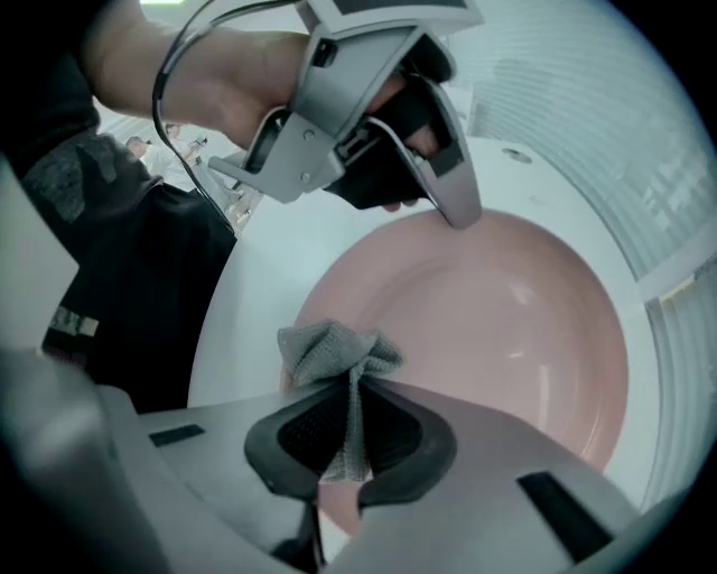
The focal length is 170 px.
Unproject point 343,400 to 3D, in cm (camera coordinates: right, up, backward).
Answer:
(-0.9, -6.8, -9.1)

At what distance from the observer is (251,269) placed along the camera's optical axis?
205 millimetres

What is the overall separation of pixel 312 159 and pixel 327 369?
12.3cm

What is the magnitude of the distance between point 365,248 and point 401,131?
84 millimetres

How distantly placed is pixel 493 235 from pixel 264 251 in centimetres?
26.5

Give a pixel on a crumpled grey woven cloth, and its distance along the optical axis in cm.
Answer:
(335, 352), 10.9 cm

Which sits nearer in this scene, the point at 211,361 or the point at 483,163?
the point at 211,361

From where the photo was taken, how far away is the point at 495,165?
19.9 centimetres

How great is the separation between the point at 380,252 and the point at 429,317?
6.7 centimetres

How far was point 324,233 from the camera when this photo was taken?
0.197 metres

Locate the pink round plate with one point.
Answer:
[505,326]

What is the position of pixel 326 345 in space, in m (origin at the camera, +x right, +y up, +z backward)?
(-0.022, -0.040, -0.110)

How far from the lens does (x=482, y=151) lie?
225mm

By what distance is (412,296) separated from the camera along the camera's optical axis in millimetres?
137

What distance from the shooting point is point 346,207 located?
20.8 centimetres

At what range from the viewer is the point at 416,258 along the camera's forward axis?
13.7cm

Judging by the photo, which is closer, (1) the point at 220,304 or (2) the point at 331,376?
(2) the point at 331,376

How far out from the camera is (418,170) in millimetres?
73

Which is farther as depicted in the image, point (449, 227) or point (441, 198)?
point (449, 227)
